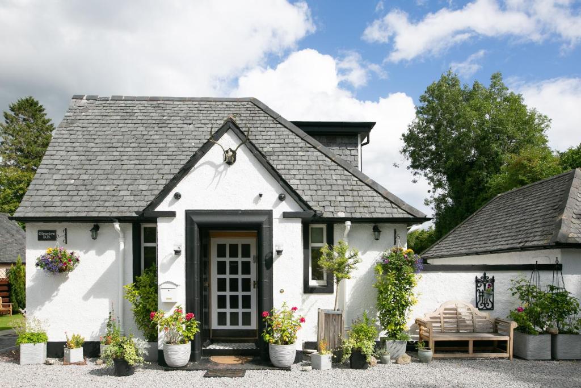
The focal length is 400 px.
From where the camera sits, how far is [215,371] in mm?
7895

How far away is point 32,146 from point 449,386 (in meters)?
43.1

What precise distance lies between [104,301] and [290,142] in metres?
6.09

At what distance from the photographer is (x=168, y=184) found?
28.5 feet

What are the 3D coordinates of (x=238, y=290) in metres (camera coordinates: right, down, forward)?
(-1.29, 2.39, 9.95)

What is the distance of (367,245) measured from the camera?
957cm

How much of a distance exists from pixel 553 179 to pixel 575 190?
2345 millimetres

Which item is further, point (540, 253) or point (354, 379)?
point (540, 253)

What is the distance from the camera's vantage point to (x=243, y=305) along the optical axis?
32.6 feet

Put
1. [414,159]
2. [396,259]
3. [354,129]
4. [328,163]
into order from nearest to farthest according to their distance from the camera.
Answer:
[396,259]
[328,163]
[354,129]
[414,159]

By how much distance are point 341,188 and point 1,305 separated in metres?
20.5

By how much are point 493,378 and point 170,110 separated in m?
10.7

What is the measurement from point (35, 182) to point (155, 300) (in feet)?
14.8

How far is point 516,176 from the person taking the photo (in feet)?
82.2

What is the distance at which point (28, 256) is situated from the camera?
9.41 metres

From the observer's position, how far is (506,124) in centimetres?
3056

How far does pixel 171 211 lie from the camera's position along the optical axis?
8703 millimetres

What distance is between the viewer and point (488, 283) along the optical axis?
375 inches

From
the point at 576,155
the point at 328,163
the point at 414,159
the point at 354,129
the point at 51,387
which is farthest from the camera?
the point at 414,159

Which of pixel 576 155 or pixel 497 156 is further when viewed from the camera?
pixel 497 156

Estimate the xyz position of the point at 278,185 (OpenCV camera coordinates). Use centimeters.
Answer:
(-25, -19, 879)

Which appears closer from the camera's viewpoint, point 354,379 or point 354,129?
point 354,379

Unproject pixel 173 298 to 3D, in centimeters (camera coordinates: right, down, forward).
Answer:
(-245, 219, 841)
